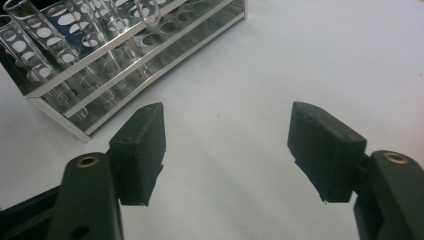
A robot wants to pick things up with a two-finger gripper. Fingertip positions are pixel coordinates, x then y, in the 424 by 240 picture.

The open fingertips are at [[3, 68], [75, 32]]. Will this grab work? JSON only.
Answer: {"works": true}

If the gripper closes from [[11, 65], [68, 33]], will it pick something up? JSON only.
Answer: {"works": true}

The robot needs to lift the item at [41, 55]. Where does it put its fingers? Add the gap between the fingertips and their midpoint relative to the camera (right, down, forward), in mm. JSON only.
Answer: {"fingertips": [[23, 53], [53, 37]], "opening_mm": 24, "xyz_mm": [-136, -60, 170]}

